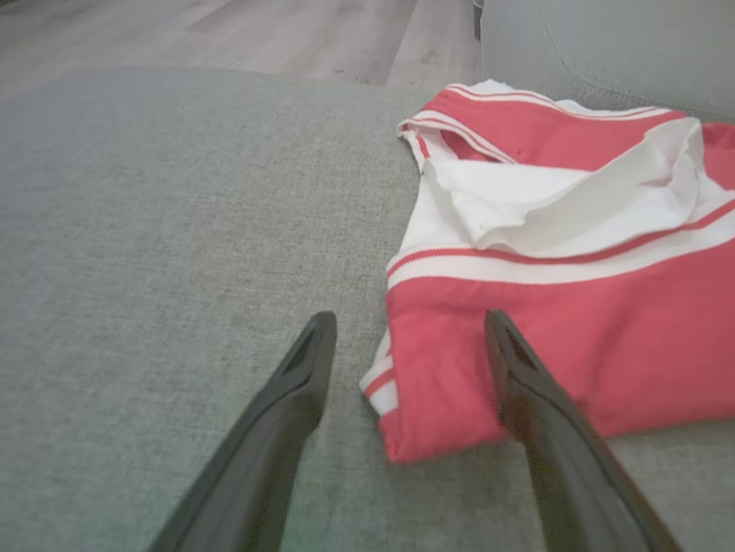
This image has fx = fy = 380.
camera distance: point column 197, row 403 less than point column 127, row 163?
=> Yep
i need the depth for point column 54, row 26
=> The depth of point column 54, row 26 is 1.321 meters.
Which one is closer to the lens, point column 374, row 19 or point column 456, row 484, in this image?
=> Looking at point column 374, row 19 and point column 456, row 484, what sits nearer the lens is point column 456, row 484.
